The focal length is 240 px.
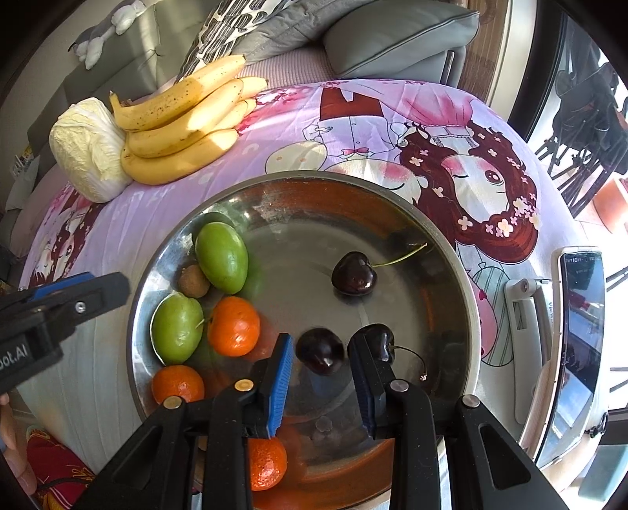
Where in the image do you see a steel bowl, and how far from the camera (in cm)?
[449, 253], 12.9 cm

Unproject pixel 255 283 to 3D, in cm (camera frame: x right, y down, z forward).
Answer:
(-4.7, 0.5, 17.4)

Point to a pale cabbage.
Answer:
(89, 149)

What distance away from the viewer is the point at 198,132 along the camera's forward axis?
0.214 m

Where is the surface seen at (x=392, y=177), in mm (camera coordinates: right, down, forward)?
(64, -86, 190)

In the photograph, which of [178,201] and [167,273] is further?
[178,201]

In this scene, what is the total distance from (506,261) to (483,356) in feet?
0.266

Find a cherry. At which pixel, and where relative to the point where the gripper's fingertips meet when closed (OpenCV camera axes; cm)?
(319, 350), offset (0.0, 0.3, -0.5)

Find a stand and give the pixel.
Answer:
[525,353]

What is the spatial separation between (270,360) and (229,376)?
2.99 inches

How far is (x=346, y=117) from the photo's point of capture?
244 millimetres

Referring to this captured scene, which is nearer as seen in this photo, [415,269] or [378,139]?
[415,269]

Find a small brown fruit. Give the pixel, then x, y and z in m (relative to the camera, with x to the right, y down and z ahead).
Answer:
[193,280], at (-0.091, 0.003, 0.160)

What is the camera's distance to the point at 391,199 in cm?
15.0

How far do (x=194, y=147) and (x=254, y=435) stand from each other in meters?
0.289

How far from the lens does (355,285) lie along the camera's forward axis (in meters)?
0.146

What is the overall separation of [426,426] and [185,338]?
0.144 m

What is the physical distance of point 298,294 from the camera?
0.167 m

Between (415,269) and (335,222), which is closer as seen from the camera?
(415,269)

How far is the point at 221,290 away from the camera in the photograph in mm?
159

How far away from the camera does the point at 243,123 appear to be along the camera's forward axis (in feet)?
0.890

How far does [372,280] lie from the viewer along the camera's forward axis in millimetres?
145
